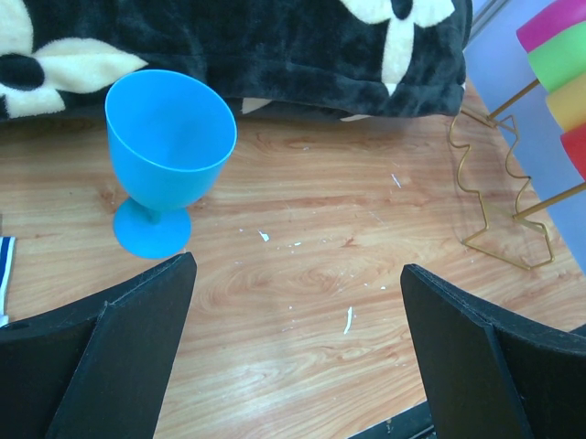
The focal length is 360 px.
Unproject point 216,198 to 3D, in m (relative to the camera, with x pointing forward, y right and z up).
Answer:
(0.413, -0.095, 0.029)

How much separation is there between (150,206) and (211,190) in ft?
0.491

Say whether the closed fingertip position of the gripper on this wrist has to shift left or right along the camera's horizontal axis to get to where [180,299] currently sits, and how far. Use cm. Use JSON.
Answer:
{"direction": "left", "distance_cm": 4.3}

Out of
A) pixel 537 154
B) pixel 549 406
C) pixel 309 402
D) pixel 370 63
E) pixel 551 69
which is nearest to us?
pixel 549 406

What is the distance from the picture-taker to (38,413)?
0.214 feet

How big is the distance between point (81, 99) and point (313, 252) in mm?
280

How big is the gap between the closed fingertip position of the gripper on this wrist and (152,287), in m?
0.060

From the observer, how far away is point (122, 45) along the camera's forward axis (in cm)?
28.2

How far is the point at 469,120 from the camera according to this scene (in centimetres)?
74.8

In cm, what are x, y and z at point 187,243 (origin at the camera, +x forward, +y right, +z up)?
(37.4, -11.7, -2.2)

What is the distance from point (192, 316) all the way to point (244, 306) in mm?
54

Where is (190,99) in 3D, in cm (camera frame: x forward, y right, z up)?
(26.6, -8.0, 9.2)

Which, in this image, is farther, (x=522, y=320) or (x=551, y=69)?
(x=551, y=69)

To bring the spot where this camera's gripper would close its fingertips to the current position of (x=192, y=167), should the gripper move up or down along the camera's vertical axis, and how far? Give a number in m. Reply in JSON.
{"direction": "up", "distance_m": 0.065}

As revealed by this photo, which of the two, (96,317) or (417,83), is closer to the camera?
(96,317)

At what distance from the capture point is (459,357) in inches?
3.74

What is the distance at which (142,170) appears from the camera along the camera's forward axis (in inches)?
8.76

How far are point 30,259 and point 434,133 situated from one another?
640 millimetres

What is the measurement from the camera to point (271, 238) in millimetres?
420

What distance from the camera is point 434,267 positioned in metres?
0.512

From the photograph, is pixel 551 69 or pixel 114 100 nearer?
pixel 114 100

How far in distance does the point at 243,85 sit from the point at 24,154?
224mm

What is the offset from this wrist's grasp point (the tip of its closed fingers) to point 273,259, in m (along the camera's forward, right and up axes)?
(0.260, -0.028, -0.023)

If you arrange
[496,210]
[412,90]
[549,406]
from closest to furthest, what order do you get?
[549,406]
[412,90]
[496,210]

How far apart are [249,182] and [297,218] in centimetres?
7.4

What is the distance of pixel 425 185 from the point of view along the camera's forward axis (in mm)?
586

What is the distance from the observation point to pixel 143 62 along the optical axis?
0.964ft
